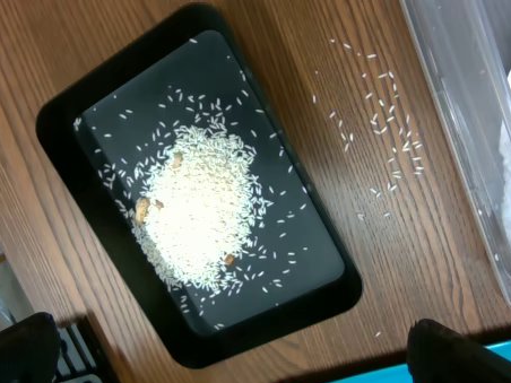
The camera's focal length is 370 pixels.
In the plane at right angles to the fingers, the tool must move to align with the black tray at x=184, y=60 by 4 centimeters to the left and 4 centimeters up.
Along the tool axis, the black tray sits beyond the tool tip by 27 centimeters.
